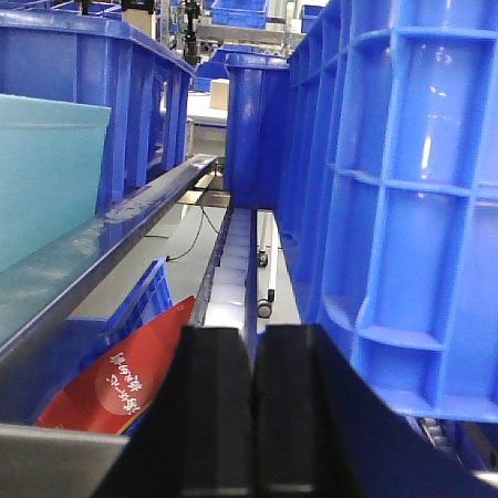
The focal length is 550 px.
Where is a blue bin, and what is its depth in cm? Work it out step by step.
Position in the image: (256, 135)
Edges: (254, 208), (259, 55)
Apparent size = sqrt((259 - 254)^2 + (208 - 55)^2) = 153 px
Physical size: about 17.1 cm
Depth = focal length * physical size / apparent size = 550 * 17.1 / 153 = 61.5 cm
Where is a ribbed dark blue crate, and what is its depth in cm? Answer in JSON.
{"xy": [50, 55], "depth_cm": 45.4}
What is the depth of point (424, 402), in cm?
20.3
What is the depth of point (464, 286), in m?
0.20
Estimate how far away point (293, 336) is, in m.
0.10
